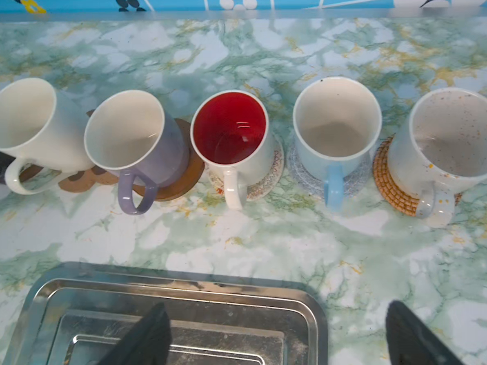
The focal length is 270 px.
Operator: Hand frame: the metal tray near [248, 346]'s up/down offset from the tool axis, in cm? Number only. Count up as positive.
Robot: -20.9
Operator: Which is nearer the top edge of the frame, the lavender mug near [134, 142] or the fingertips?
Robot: the lavender mug near [134, 142]
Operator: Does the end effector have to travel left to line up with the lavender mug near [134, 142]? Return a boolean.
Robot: true
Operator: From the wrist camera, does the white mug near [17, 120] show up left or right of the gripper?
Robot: left
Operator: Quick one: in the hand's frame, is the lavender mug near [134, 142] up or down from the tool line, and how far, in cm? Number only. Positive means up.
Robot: -4.6
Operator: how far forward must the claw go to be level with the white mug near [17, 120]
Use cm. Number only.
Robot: 24.5
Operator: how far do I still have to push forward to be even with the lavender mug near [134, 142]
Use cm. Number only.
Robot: 25.6
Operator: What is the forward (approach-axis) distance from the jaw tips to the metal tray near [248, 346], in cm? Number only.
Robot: 11.7
